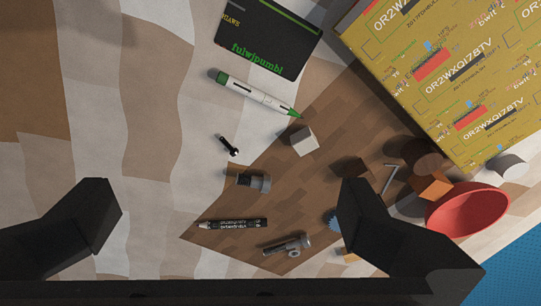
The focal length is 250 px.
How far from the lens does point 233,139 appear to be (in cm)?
29.4

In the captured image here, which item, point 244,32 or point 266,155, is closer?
point 244,32

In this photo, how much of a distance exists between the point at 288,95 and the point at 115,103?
0.582 feet

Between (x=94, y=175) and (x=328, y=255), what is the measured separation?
38.6 cm

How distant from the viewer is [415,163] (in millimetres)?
290

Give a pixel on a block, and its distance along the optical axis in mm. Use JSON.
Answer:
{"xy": [303, 141], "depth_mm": 276}

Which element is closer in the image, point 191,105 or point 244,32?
point 244,32

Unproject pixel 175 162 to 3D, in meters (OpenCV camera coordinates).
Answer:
(-0.116, 0.012, 0.309)

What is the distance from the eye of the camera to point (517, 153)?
0.334 m

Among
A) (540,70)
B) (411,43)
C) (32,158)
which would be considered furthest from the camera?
(32,158)

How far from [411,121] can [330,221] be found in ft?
0.586

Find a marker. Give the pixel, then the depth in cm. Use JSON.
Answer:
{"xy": [255, 94], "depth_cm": 25.0}

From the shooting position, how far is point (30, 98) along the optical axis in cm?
25.0

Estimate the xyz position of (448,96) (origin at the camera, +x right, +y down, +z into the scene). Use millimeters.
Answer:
(171, -54, 243)

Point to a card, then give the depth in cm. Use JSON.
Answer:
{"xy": [268, 36], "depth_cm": 22.8}

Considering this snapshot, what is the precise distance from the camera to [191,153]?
0.991 feet

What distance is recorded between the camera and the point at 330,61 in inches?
9.69

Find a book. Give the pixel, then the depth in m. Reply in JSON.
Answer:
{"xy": [455, 68], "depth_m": 0.226}

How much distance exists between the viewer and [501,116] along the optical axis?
260mm

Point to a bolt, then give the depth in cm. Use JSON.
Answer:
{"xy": [229, 146], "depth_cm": 29.0}

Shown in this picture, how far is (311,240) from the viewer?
0.425 m

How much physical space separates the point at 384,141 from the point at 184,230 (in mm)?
312
